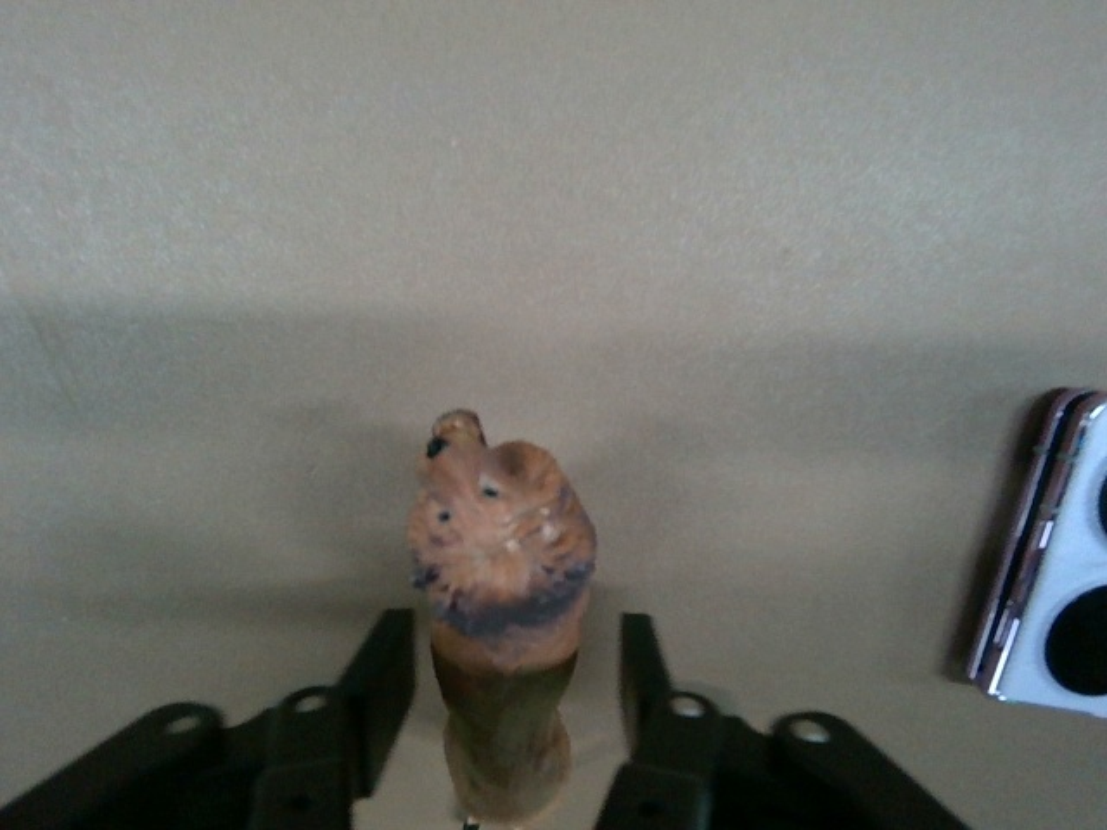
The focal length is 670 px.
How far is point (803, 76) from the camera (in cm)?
15.6
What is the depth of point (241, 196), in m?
0.155
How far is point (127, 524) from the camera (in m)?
0.168
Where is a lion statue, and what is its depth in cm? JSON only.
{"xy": [504, 588], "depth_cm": 11.0}
